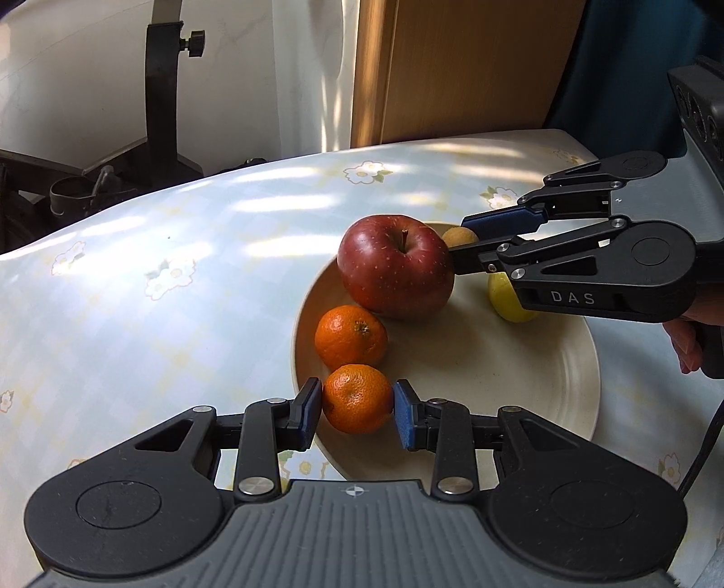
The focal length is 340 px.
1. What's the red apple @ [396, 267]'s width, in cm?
about 6.4 cm
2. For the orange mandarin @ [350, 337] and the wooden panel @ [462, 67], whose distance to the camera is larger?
the wooden panel
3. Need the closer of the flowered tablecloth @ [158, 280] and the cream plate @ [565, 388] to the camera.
the cream plate
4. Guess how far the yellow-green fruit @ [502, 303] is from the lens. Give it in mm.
about 205 mm
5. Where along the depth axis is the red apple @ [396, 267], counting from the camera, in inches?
about 6.7 in
